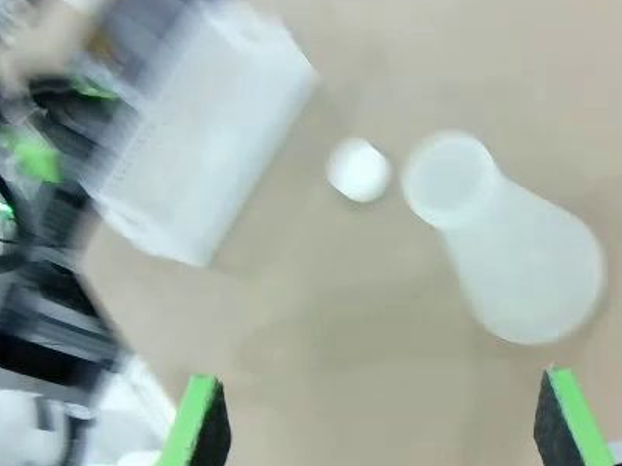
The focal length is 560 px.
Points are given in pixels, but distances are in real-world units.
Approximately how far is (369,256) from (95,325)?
186.8cm

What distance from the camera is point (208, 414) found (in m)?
0.123

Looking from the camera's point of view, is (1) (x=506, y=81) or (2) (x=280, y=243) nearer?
(1) (x=506, y=81)

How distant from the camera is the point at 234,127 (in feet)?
1.954

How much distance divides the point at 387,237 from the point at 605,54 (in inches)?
10.06

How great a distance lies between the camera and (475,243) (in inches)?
11.34

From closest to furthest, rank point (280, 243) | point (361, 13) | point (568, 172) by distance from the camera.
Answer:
point (568, 172) < point (280, 243) < point (361, 13)

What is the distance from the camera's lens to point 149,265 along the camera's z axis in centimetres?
71.2

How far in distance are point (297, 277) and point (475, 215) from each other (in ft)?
0.976

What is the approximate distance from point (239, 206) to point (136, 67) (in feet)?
9.983

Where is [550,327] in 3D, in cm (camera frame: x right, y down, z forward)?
(16.1, 6.5, 35.3)

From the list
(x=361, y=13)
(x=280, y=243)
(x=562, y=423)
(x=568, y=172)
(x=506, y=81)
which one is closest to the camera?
(x=562, y=423)

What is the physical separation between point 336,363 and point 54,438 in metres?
0.446

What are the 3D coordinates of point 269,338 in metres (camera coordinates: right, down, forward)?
(-0.041, 0.102, 0.538)

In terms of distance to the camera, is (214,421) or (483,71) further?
(483,71)

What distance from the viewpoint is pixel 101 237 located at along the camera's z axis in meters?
0.828

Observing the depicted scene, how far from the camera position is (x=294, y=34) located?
0.708 m

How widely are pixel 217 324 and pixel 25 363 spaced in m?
1.984

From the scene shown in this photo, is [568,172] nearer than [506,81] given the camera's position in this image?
Yes

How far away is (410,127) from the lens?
1.728 feet

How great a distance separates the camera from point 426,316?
0.442m

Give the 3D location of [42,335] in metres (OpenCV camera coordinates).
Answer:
(-0.978, 0.364, 1.855)

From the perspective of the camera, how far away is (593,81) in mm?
422
